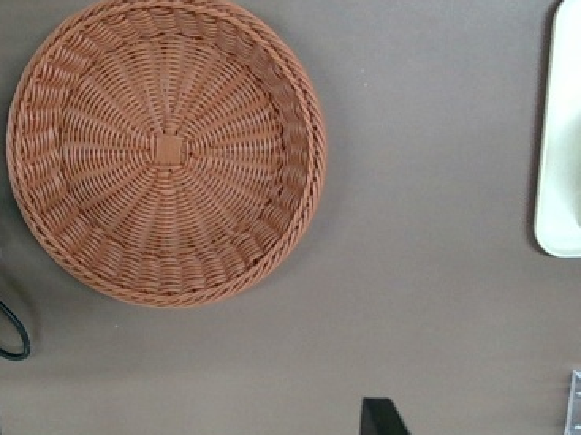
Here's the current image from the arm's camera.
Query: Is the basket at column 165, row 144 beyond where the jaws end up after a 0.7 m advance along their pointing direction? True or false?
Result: False.
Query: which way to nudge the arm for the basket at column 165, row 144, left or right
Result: Left.
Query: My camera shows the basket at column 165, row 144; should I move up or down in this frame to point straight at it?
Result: Up.
